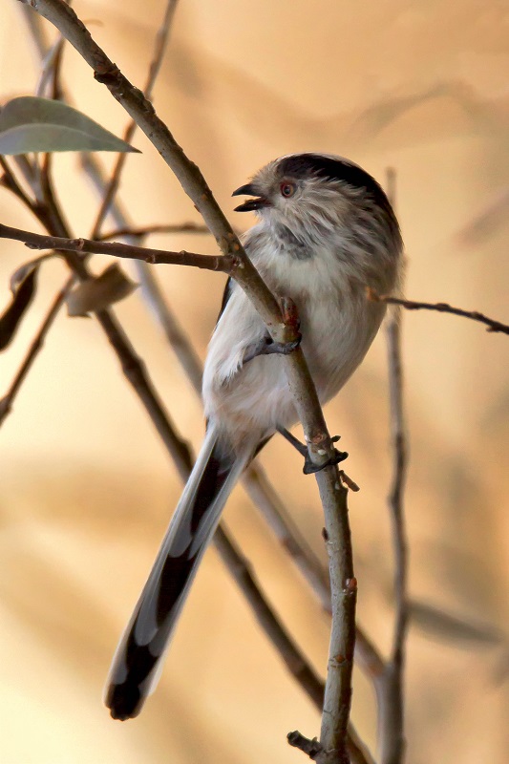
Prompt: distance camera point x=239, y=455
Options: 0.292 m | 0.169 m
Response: 0.292 m

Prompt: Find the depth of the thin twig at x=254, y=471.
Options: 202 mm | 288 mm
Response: 288 mm

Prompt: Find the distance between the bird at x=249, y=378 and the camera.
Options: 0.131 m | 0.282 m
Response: 0.282 m

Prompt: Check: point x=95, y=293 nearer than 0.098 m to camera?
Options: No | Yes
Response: No

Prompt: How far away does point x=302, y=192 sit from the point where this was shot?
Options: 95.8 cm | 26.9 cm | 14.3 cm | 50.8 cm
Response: 26.9 cm

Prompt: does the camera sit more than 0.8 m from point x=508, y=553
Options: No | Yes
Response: No

